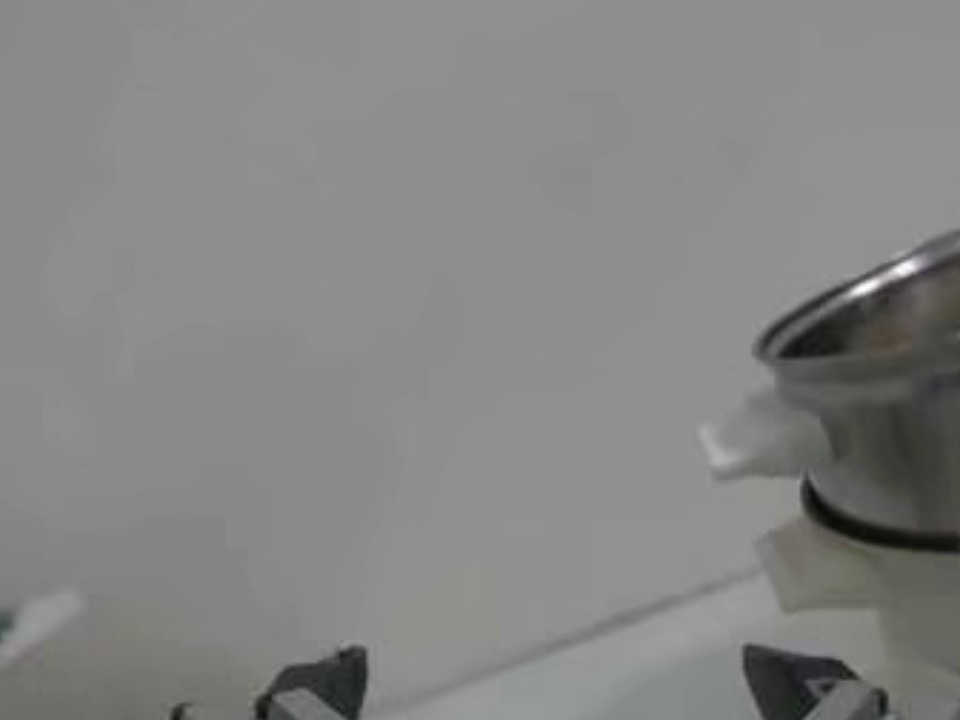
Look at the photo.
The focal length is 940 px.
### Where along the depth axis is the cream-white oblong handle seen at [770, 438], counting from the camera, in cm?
Approximately 36.8 centimetres

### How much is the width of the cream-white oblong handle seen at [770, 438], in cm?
Approximately 4.3 centimetres

